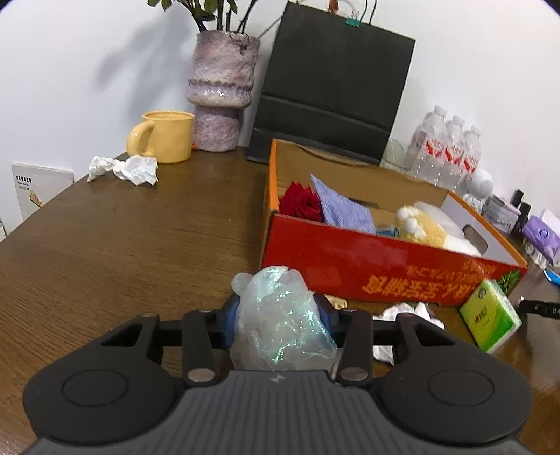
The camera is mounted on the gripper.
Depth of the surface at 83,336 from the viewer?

133 millimetres

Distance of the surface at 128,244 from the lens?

220 millimetres

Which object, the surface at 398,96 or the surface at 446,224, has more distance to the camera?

the surface at 398,96

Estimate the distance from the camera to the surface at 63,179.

635 millimetres

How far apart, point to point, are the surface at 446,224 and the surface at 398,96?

260 millimetres

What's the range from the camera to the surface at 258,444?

37 millimetres

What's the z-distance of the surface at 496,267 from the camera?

204 millimetres

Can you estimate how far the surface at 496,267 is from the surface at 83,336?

374 millimetres

